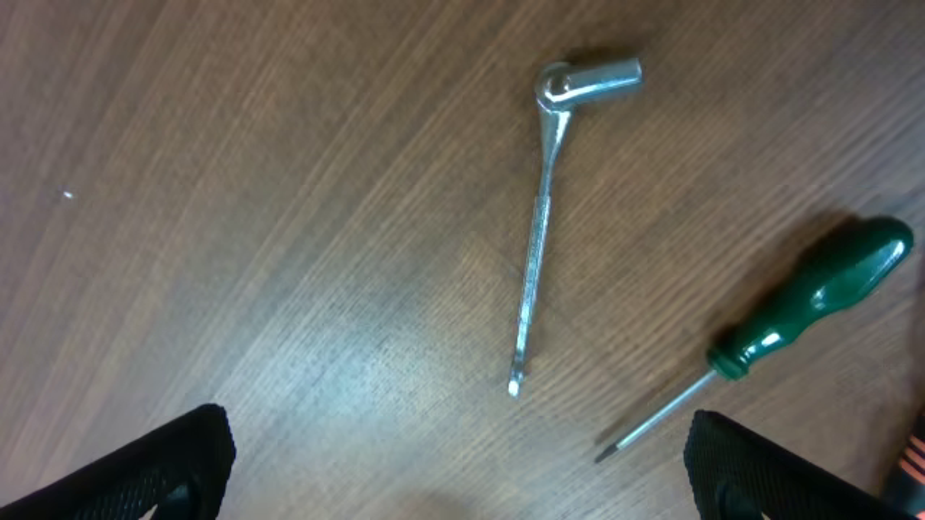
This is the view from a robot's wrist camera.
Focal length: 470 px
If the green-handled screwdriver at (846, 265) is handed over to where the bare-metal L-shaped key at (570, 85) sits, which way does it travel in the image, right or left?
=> Left
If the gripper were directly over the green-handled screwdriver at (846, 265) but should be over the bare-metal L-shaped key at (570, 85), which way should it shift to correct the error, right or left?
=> Left
